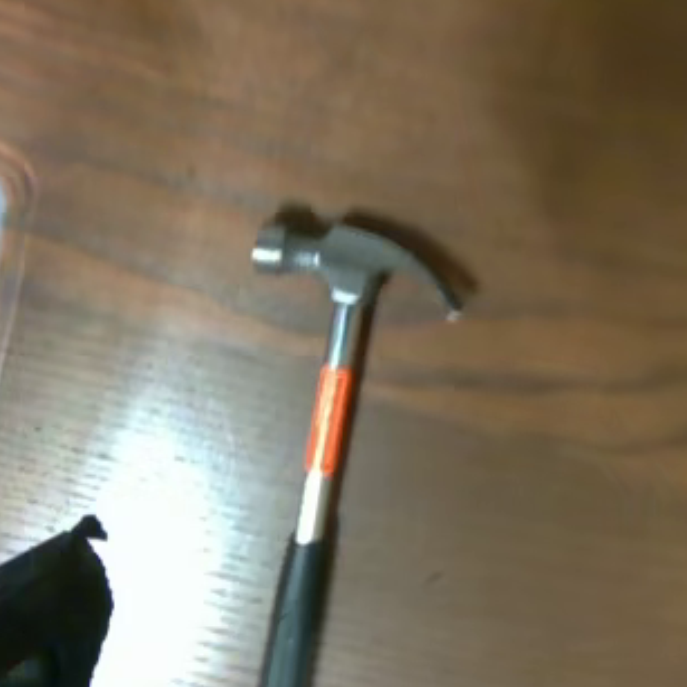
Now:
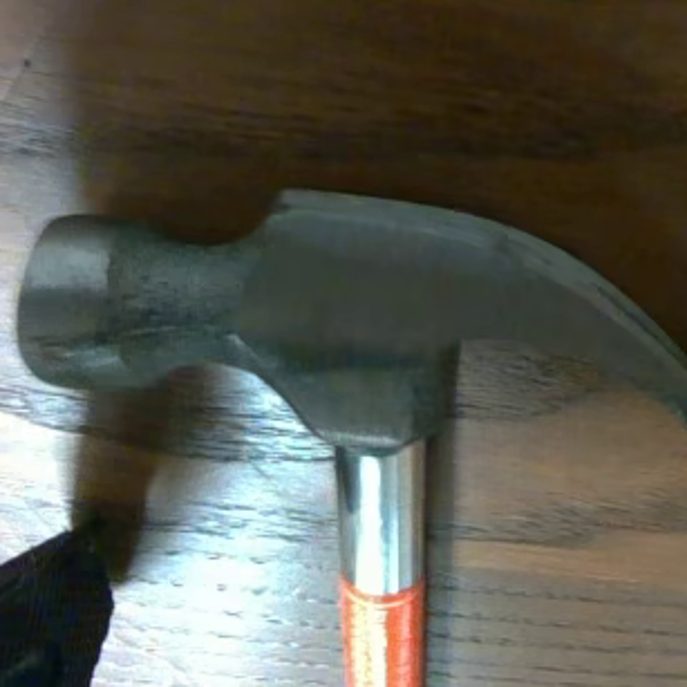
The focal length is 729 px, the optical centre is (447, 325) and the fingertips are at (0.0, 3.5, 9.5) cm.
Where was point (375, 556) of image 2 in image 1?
[338, 350]
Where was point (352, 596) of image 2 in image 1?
[326, 370]
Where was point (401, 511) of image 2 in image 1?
[351, 333]
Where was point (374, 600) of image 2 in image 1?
[333, 372]
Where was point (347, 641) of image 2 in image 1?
[319, 394]
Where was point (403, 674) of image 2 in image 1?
[338, 414]
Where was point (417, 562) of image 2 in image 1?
[353, 363]
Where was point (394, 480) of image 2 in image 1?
[350, 319]
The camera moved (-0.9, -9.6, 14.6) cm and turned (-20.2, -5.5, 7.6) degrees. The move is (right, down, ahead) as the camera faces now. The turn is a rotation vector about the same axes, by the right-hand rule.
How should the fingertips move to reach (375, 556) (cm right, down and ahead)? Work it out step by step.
Match in image 1: (338, 350)
Lens distortion: small
Corrected for the turn = (338, 350) rotated by (20.2, 5.5, -7.6) degrees = (392, 97)
Shift in y = 97 - 556 = -459 px
Pixels from centre = 97 - 325 = -228 px
Depth = (focal length * move down - pixels from centre * move ahead) / shift = (729 * (-9.6) - (-228) * 14.6) / (-459) = (-6998.4 - (-3328.8)) / (-459) = -3669.6 / (-459) = 8.0 cm
Right of the camera = (x - centre x) * depth / focal length = (375 - 447) * 8.0 / 729 = -0.8 cm
Down from the camera = (y - centre y) * depth / focal length = (556 - 325) * 8.0 / 729 = 2.5 cm
From the fingertips = (right, down, depth) - fingertips = (-0.8, 2.5, 8.0) - (0.0, 3.5, 9.5) = (-0.8, -1.0, -1.5) cm
Between the fingers? maybe
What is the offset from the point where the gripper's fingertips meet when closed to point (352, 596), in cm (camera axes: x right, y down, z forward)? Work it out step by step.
Match in image 1: (326, 370)
Lens distortion: small
Corrected for the turn = (326, 370) rotated by (20.2, 5.5, -7.6) degrees = (384, 120)
Shift in y = 120 - 596 = -476 px
Pixels from centre = 120 - 325 = -205 px
Depth = (focal length * move down - pixels from centre * move ahead) / shift = (729 * (-9.6) - (-205) * 14.6) / (-476) = (-6998.4 - (-2993)) / (-476) = -4005.4 / (-476) = 8.4 cm
Right of the camera = (x - centre x) * depth / focal length = (352 - 447) * 8.4 / 729 = -1.1 cm
Down from the camera = (y - centre y) * depth / focal length = (596 - 325) * 8.4 / 729 = 3.1 cm
From the fingertips = (right, down, depth) - fingertips = (-1.1, 3.1, 8.4) - (0.0, 3.5, 9.5) = (-1.1, -0.4, -1.1) cm
Between the fingers? yes
